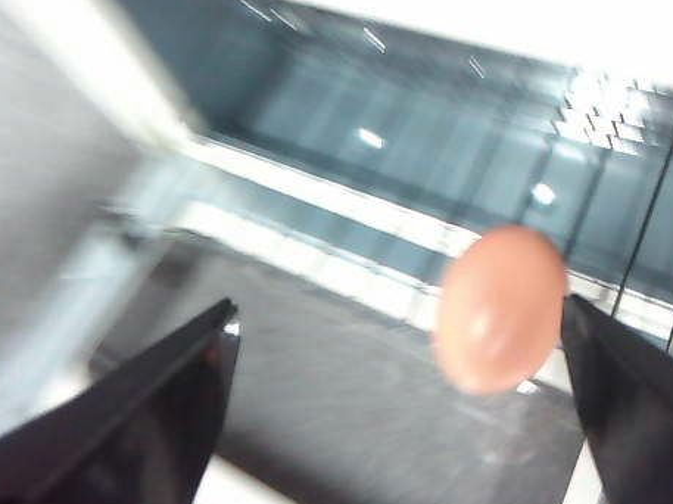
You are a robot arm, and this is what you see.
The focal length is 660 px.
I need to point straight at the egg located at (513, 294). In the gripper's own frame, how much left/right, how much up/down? 0.043 m right; 0.068 m down
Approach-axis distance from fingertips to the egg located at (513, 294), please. 0.114 m
